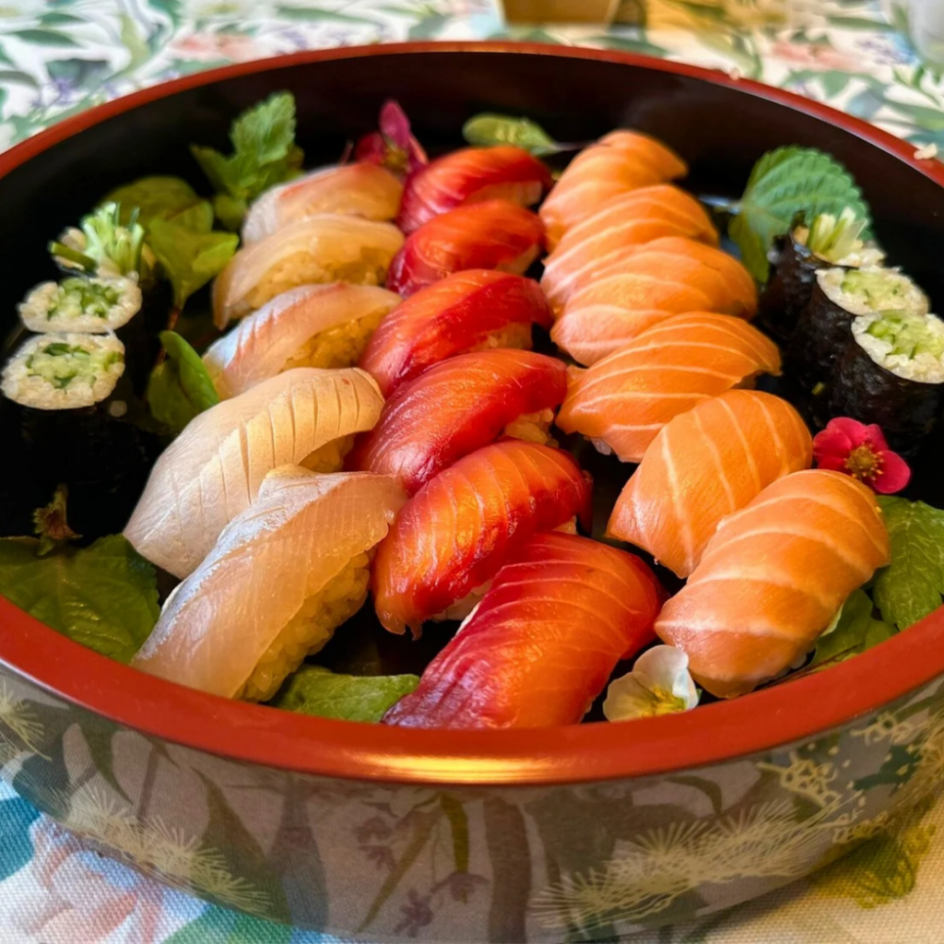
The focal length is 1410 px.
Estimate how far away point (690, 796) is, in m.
0.26
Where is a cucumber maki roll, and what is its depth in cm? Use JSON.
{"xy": [841, 313], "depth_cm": 38.8}
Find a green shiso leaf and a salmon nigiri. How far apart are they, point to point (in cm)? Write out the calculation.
Green shiso leaf: pixel (343, 694), depth ≈ 31.1 cm
Salmon nigiri: pixel (538, 639), depth ≈ 30.4 cm
Gap across the image ≈ 4.5 cm
Depth gap = 31.1 − 30.4 = 0.7 cm
Straight-line distance = √(gap across the image² + depth gap²) = √(4.5² + 0.7²) = 4.6 cm
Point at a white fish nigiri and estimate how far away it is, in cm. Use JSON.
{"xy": [274, 583], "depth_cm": 31.0}
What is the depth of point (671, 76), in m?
0.48
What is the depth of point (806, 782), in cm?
26.8
